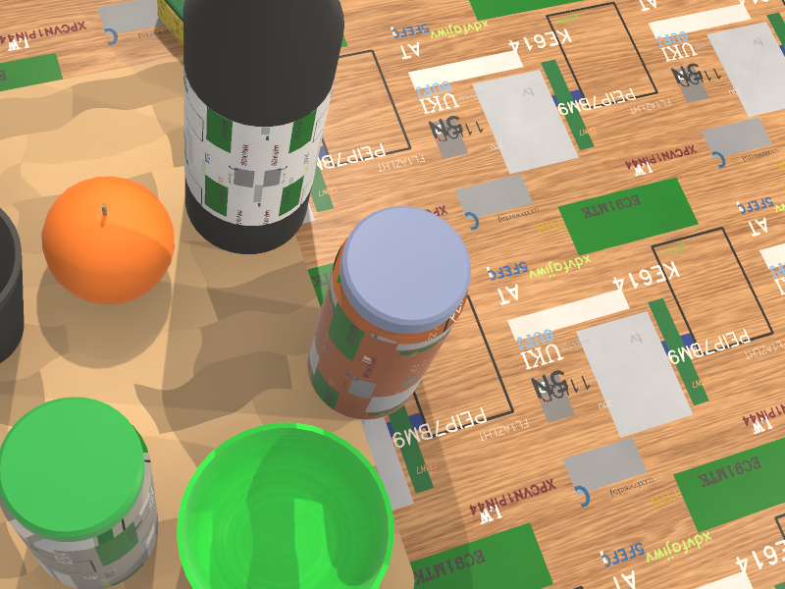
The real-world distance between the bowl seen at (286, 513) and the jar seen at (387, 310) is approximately 16.6 cm.
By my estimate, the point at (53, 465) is 47.3 cm from the camera.
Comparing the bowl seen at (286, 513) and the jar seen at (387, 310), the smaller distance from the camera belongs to the jar.
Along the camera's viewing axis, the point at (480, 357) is 68.2 cm out.
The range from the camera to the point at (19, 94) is 69.8 cm.
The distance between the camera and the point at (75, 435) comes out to 48.0 cm.
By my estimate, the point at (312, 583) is 60.8 cm from the camera.
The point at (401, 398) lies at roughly 62.6 cm from the camera.
